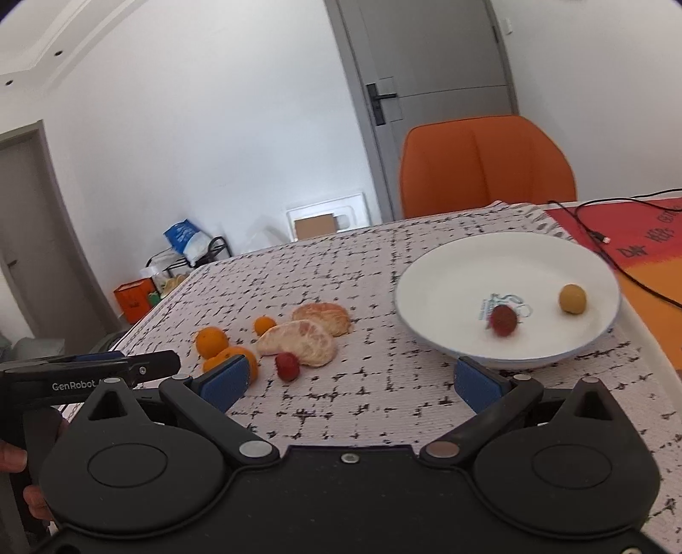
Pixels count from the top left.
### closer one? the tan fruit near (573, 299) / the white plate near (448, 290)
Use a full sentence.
Looking at the tan fruit near (573, 299) and the white plate near (448, 290), the camera sits closer to the tan fruit.

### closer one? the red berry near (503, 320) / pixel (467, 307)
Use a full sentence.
Looking at the red berry near (503, 320) and pixel (467, 307), the camera sits closer to the red berry near (503, 320).

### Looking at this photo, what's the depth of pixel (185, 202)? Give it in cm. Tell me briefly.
Along the camera's viewing axis, pixel (185, 202) is 187.8cm out.

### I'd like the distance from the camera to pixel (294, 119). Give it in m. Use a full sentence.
From where the picture was taken, pixel (294, 119) is about 1.573m away.

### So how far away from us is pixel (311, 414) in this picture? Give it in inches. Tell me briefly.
In this image, the depth of pixel (311, 414) is roughly 9.0in.

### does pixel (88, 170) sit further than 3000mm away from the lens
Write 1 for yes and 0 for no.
0

